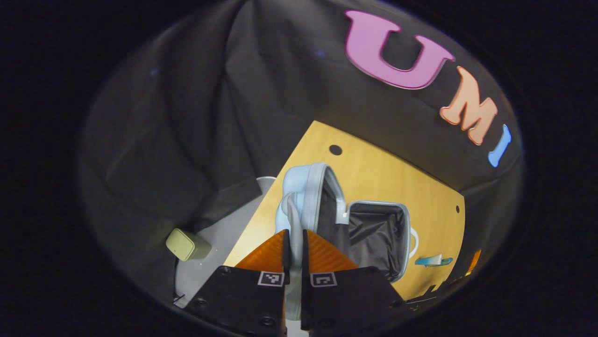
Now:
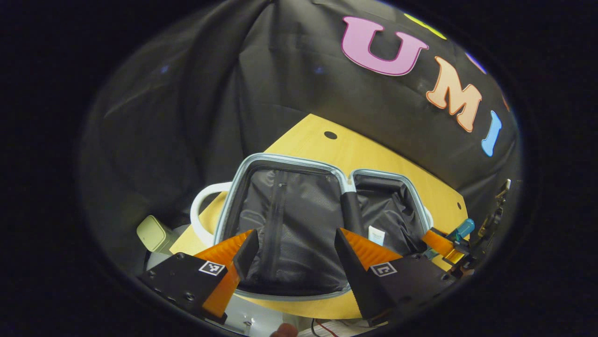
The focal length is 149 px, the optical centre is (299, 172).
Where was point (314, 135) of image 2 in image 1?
[320, 152]
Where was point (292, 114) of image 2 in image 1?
[296, 123]
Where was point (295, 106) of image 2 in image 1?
[297, 113]
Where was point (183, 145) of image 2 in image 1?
[190, 166]
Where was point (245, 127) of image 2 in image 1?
[249, 134]
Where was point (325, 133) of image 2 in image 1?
[330, 147]
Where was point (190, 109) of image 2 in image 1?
[188, 133]
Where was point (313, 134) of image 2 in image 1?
[319, 150]
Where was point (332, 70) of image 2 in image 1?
[336, 77]
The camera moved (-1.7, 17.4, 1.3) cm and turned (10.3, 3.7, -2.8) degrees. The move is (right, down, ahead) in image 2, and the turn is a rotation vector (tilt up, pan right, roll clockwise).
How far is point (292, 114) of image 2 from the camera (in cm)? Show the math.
Same point in image 1: (296, 123)
Lens distortion: too large to triangulate
Depth ≈ 68.4 cm
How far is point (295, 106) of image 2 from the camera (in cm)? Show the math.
Same point in image 1: (297, 113)
Lens distortion: too large to triangulate
Depth ≈ 64.1 cm
